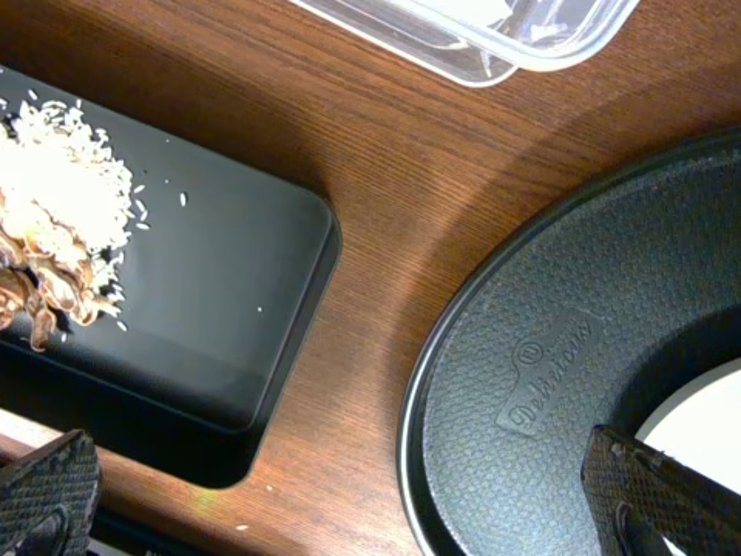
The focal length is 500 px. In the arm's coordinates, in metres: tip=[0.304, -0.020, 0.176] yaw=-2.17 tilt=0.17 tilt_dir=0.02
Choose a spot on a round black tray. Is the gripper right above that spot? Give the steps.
Round black tray: at (669, 275)
Going straight down, the gripper lands at: (378, 235)
Offset right in the picture ~ 0.151 m
Offset up in the picture ~ -0.016 m
Picture right, in the arm's axes = (cos(yaw), sin(yaw)) = (cos(-2.17), sin(-2.17)) = (-0.564, -0.826)
Picture up, in the arm's axes = (-sin(yaw), cos(yaw)) = (0.826, -0.564)
Move = offset right * picture right + offset up * picture up = 0.151 * (-0.564, -0.826) + (-0.016) * (0.826, -0.564) = (-0.098, -0.116) m
Target = tip + move = (0.304, -0.020) + (-0.098, -0.116) = (0.206, -0.136) m
Length of the move = sqrt((-0.098)**2 + (-0.116)**2) = 0.152 m
Lined up (within 0.02 m)? 0.152 >= 0.02, so no
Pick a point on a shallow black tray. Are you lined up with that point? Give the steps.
Shallow black tray: at (167, 385)
Going straight down, the gripper lands at: (378, 235)
Offset right in the picture ~ -0.130 m
Offset up in the picture ~ -0.101 m
Picture right, in the arm's axes = (cos(yaw), sin(yaw)) = (cos(-2.17), sin(-2.17)) = (-0.564, -0.826)
Picture up, in the arm's axes = (-sin(yaw), cos(yaw)) = (0.826, -0.564)
Move = offset right * picture right + offset up * picture up = -0.130 * (-0.564, -0.826) + (-0.101) * (0.826, -0.564) = (-0.010, 0.164) m
Target = tip + move = (0.304, -0.020) + (-0.010, 0.164) = (0.294, 0.144) m
Length of the move = sqrt((-0.010)**2 + 0.164**2) = 0.164 m
Lined up (within 0.02 m)? 0.164 >= 0.02, so no
